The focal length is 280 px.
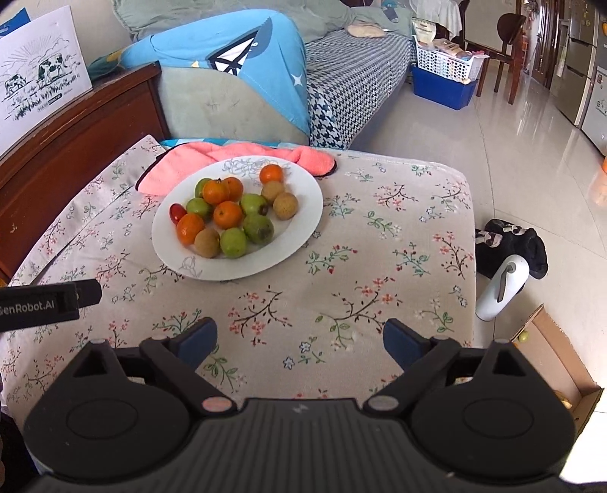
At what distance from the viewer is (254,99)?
42.0cm

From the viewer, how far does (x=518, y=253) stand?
562mm

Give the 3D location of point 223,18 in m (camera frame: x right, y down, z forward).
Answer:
(-0.124, -0.385, 0.327)

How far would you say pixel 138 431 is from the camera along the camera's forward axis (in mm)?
42

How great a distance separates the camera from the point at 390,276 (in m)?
0.264

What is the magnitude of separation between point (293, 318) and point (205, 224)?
0.159 m

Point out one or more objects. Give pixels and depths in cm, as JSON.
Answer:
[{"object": "white plate", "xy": [295, 231], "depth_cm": 29.1}, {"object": "pink towel", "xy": [242, 152], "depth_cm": 39.3}]

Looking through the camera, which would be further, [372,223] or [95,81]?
[95,81]

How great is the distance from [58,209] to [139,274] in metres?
0.252

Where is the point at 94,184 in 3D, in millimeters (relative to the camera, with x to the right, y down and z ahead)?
(-352, -122, 382)

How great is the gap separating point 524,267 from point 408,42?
1619mm

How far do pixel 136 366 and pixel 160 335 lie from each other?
0.169 meters

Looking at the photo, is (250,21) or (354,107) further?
(354,107)

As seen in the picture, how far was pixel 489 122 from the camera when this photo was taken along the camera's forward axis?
4.149 ft

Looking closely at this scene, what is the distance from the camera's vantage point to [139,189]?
1.238 feet

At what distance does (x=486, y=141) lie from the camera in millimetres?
1108

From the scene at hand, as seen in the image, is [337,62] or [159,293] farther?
[337,62]

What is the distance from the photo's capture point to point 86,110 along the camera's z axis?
0.323 m
